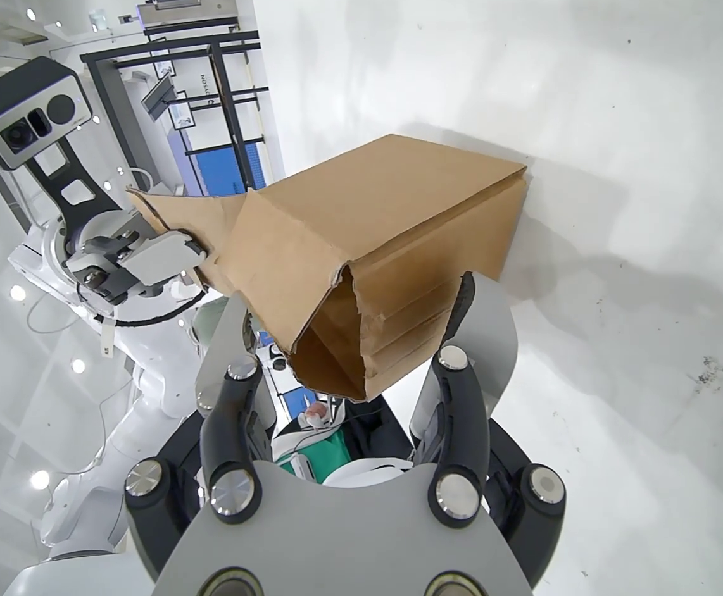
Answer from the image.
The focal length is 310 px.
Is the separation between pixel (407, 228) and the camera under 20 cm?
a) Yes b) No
a
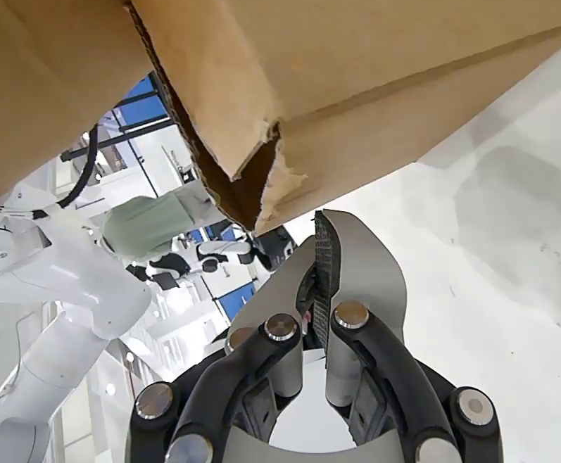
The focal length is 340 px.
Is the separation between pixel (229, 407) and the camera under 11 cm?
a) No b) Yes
b
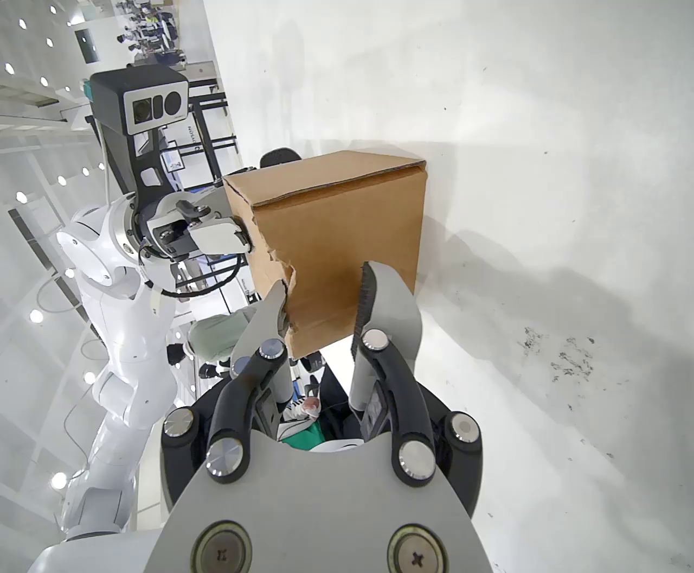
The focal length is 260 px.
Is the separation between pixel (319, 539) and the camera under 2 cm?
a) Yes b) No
b
